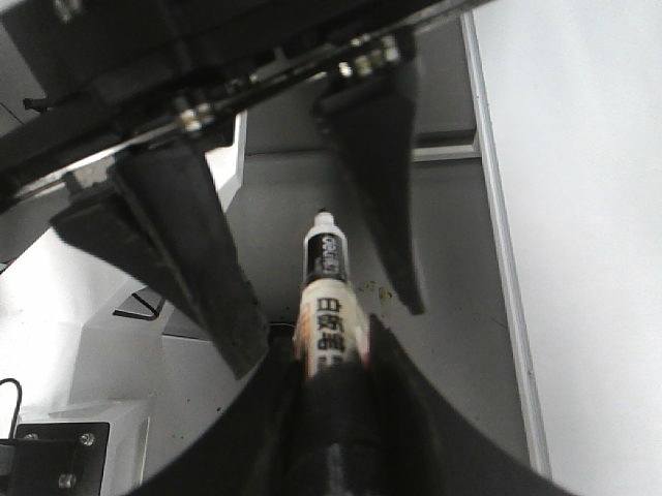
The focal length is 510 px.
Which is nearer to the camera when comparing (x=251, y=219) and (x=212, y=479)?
(x=212, y=479)

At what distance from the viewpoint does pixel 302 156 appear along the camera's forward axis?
133.3cm

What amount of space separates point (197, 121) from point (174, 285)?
0.058 meters

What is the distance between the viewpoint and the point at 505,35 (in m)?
0.525

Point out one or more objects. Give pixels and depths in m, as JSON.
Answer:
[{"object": "marker", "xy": [326, 279], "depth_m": 0.136}]

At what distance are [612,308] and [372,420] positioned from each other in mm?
354

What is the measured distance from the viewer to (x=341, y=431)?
7.7 cm

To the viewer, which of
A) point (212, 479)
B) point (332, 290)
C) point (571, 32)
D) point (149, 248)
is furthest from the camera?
point (571, 32)

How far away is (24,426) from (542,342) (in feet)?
1.285

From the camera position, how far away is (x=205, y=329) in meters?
0.160

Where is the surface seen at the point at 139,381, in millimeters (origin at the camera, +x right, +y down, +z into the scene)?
(-198, 153, 538)

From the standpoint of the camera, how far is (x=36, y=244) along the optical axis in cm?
49.5

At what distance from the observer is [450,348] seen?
1133 millimetres

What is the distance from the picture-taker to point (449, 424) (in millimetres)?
76

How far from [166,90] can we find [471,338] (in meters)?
1.114

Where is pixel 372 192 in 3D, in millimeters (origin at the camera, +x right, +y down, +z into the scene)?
(14, -13, 153)

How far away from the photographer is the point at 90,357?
0.478m
